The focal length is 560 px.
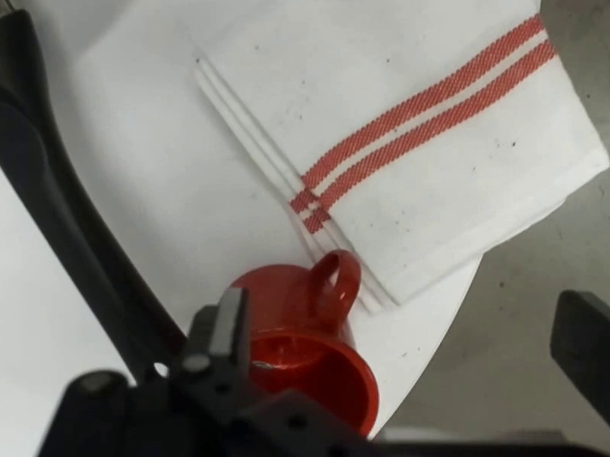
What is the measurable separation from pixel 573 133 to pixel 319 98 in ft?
0.420

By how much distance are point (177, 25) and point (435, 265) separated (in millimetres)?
183

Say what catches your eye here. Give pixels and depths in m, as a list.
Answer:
- red mug (325, 370): 0.296 m

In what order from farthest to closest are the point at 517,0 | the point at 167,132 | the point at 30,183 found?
the point at 167,132 → the point at 517,0 → the point at 30,183

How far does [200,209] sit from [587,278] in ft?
3.748

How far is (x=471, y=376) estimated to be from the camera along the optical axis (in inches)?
51.97

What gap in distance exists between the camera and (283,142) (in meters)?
0.283

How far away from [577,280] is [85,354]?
3.775 ft

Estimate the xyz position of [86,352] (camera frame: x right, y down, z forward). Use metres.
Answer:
(-0.134, 0.076, 0.338)

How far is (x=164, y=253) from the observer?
0.319 m

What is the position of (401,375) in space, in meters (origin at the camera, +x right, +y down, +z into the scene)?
(0.062, 0.094, 0.353)

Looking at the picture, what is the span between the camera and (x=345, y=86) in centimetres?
27.7

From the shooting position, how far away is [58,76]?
0.932ft

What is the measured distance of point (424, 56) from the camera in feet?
0.897

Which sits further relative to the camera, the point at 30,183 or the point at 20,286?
the point at 20,286

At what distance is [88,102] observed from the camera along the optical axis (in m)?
0.289

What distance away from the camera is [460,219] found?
29.6cm

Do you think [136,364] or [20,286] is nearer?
[136,364]
